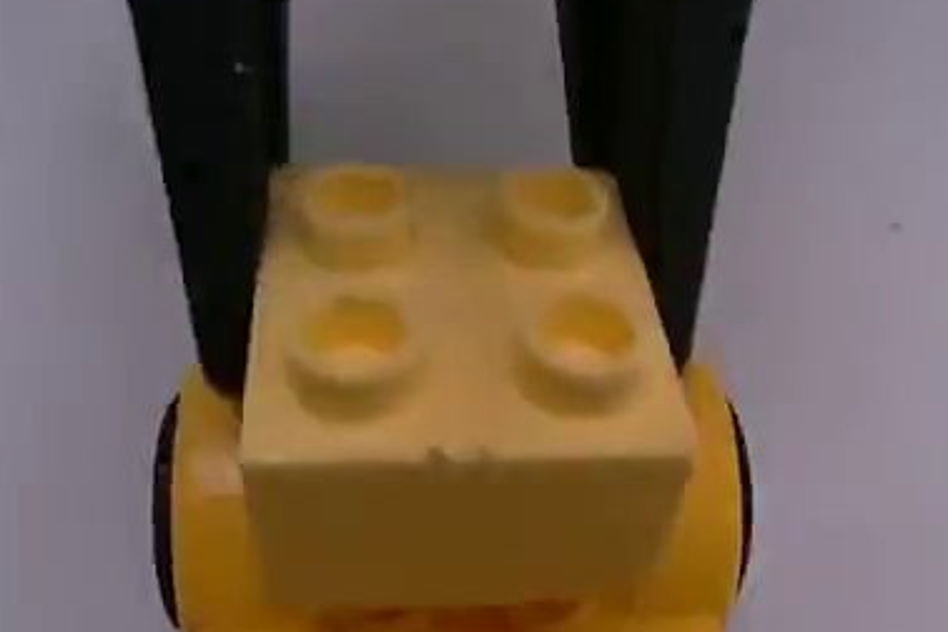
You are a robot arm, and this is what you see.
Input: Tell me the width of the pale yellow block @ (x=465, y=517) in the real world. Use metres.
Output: 0.032 m
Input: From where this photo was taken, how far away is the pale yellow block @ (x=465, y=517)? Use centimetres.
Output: 7.2 cm
